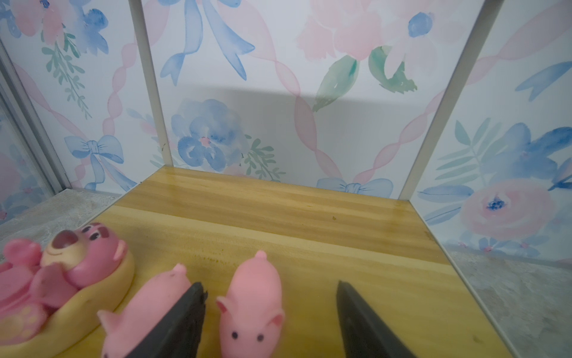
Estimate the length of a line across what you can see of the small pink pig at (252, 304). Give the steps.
Real span ≈ 3.1 cm
Edge pixels: (218, 308), (281, 302)
Span in pixels = √((281 - 218)² + (308 - 302)²) = 63 px
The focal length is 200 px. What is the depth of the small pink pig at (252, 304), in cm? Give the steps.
Distance from the camera = focal length × real span / span in pixels = 200 × 3.1 / 63 = 9.8 cm
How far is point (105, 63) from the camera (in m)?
0.358
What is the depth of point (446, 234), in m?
0.412
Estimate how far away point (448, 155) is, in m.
0.347
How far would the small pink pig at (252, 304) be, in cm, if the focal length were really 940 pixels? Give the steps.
Distance from the camera = focal length × real span / span in pixels = 940 × 3.1 / 63 = 46.3 cm
